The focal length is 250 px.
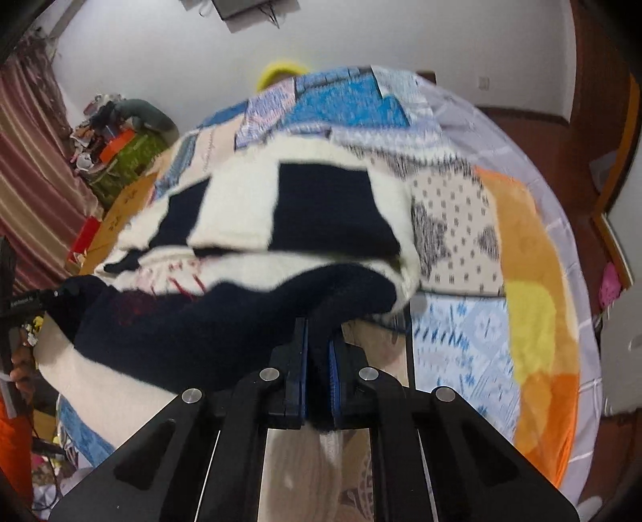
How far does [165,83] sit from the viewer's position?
1.08 meters

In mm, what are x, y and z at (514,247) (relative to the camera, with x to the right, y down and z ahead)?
(241, -23, 223)

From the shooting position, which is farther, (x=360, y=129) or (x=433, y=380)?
(x=360, y=129)

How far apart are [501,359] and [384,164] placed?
0.28 metres

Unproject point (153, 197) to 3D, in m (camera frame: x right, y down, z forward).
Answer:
(-0.465, -0.202, 0.591)

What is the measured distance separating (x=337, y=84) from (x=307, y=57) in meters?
0.89

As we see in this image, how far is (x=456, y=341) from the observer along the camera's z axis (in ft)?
0.65

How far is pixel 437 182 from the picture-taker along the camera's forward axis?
287mm

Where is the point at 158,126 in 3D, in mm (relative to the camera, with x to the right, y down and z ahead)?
(-1095, -992, 1283)

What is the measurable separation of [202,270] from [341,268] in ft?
0.43

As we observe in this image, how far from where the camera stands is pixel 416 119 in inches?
14.37

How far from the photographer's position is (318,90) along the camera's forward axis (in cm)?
53.4

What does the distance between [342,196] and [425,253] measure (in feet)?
0.37

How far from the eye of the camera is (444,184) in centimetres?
28.5

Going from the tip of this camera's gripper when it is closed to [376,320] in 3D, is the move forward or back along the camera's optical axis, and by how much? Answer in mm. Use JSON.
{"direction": "forward", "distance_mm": 62}

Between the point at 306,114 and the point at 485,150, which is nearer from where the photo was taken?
the point at 485,150

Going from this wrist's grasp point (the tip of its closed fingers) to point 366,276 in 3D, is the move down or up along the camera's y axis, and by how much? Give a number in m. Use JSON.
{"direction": "up", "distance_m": 0.031}

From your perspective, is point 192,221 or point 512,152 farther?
point 512,152

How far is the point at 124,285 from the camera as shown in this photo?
226 millimetres

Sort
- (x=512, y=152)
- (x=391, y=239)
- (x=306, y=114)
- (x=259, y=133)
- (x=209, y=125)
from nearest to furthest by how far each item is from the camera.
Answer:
(x=391, y=239) < (x=512, y=152) < (x=306, y=114) < (x=259, y=133) < (x=209, y=125)

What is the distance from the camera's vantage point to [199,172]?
0.60m

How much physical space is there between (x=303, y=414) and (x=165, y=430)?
4.1 centimetres

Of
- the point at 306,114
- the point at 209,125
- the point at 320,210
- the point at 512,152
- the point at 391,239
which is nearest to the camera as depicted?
the point at 391,239

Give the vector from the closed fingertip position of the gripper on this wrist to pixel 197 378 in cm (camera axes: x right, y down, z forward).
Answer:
(-7.4, 3.3, 0.3)

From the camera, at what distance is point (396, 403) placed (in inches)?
2.39

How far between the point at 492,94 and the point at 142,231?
6.381ft

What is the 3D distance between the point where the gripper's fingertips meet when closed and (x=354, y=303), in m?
0.03
